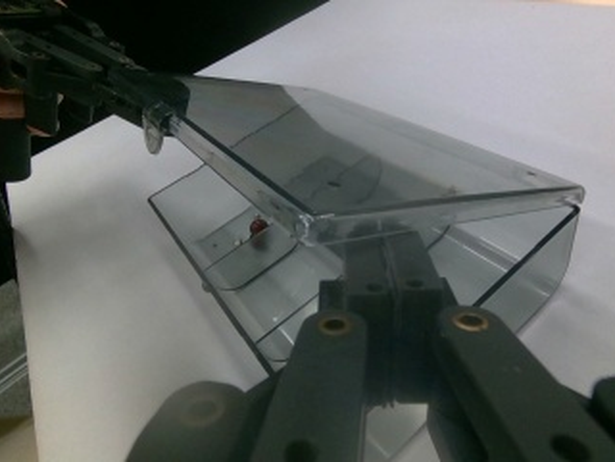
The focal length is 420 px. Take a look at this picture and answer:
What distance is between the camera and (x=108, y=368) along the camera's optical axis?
0.226 meters

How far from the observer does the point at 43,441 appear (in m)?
0.206

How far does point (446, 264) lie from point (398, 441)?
0.085m

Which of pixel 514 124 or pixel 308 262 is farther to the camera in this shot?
pixel 514 124

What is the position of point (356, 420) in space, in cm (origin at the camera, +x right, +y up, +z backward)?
(0.6, -2.3, -5.0)

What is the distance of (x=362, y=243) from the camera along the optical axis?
0.318 feet

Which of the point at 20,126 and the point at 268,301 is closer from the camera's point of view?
the point at 268,301

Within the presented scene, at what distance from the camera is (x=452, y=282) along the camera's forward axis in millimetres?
190

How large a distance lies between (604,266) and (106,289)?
27.7cm

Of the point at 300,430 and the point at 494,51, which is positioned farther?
the point at 494,51

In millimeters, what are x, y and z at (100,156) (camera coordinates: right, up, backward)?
(-205, 74, -432)

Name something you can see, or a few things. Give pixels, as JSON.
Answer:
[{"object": "lid", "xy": [368, 162]}]

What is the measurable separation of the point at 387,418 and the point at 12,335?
5.468 feet

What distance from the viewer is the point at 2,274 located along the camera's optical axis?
1450 millimetres

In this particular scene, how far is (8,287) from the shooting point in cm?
167.3

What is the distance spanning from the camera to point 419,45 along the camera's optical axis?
389mm

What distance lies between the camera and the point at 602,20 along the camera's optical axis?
1.042ft

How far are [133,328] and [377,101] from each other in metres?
0.242
